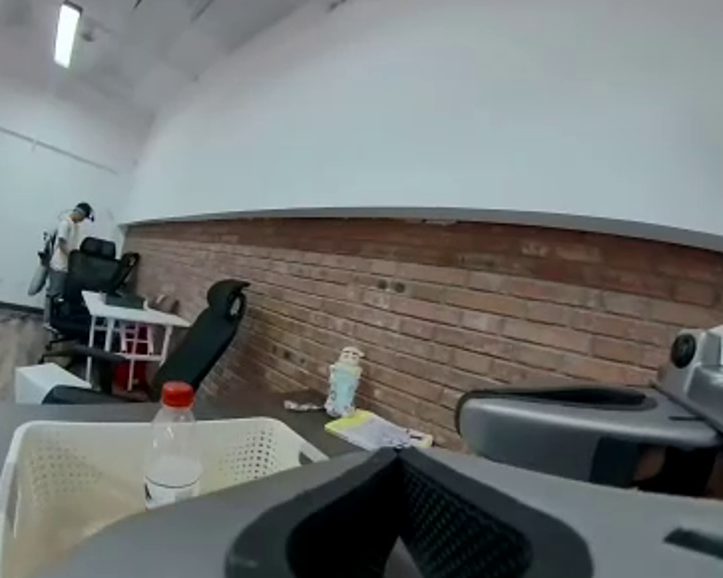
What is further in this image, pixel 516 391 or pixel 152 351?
pixel 152 351

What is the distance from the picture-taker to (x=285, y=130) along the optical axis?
136.6 cm

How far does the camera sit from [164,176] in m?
2.489

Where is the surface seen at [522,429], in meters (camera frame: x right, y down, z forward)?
(0.063, 0.056, 0.102)

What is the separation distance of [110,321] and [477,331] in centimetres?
185.6

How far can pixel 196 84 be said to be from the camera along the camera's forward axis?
2768 millimetres

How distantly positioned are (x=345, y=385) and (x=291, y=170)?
916 mm

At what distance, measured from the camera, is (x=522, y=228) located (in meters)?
0.786

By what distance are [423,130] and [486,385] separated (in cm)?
80.5

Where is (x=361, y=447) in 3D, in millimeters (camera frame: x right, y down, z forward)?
(-5, 413, 730)

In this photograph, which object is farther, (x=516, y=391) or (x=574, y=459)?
(x=516, y=391)

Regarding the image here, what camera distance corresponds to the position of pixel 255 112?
1.620 metres

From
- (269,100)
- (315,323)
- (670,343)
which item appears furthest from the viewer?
(269,100)

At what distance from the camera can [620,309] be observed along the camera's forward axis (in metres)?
0.599

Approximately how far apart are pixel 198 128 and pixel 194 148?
0.762ft

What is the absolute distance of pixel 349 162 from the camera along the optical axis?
1055mm

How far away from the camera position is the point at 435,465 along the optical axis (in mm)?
93
